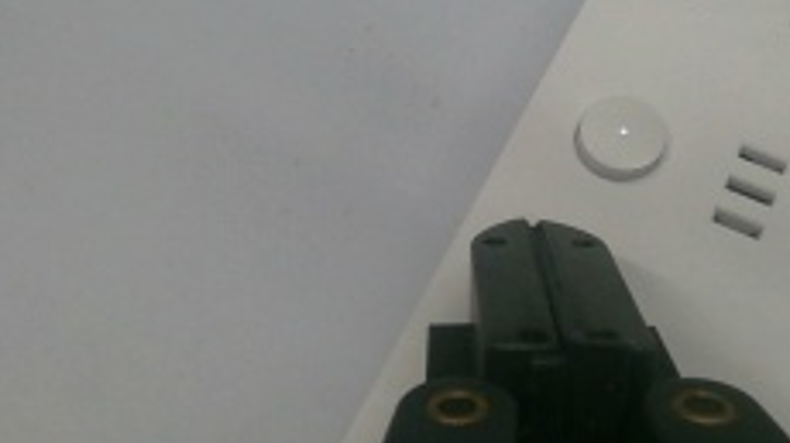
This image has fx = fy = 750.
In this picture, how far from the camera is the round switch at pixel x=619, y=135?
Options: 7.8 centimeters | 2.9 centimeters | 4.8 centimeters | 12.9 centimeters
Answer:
12.9 centimeters
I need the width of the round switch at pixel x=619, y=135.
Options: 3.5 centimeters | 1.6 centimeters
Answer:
1.6 centimeters
